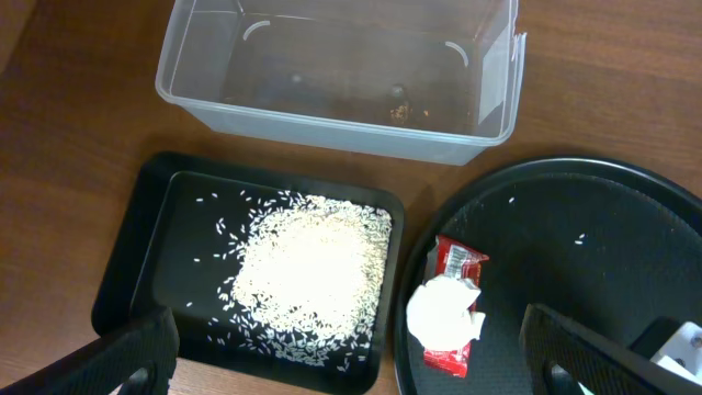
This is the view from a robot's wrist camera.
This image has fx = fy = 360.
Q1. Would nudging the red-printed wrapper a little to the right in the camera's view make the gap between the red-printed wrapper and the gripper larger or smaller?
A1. larger

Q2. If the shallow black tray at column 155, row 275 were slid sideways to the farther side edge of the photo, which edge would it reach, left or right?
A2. right

